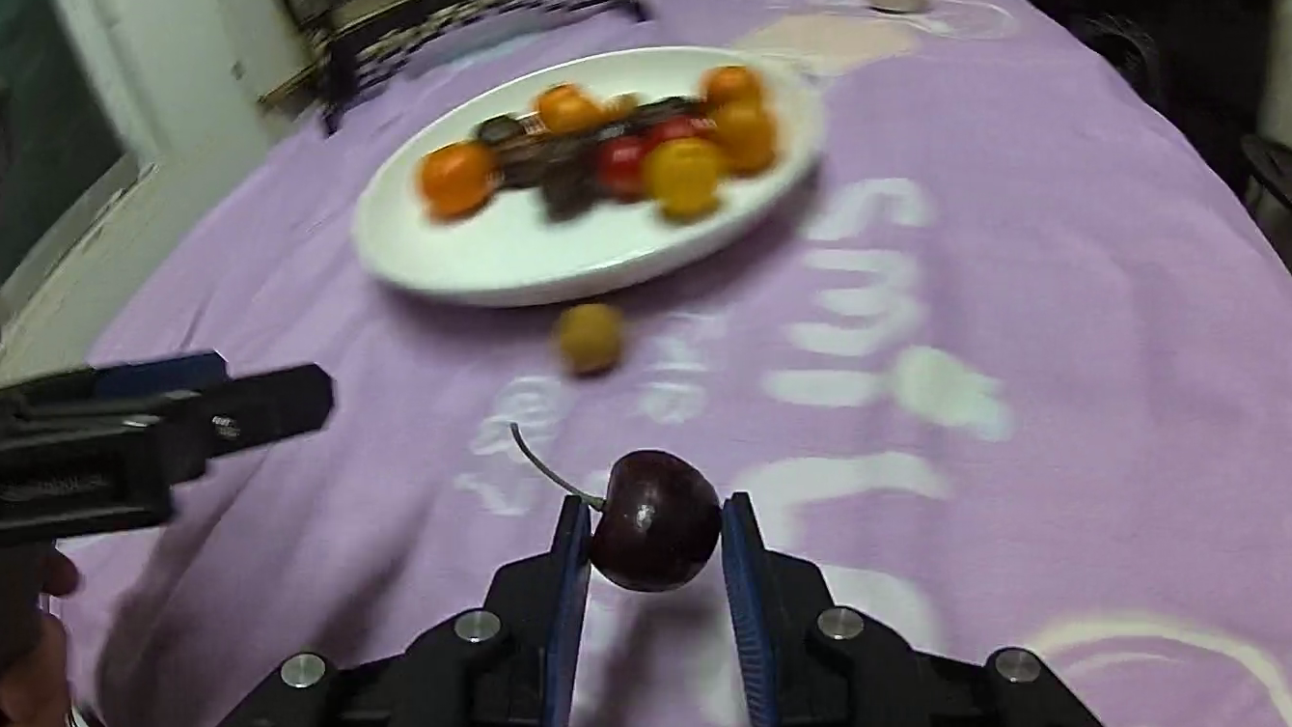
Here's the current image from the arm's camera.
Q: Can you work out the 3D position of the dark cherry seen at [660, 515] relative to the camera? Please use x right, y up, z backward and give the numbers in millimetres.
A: (0, -30, -115)
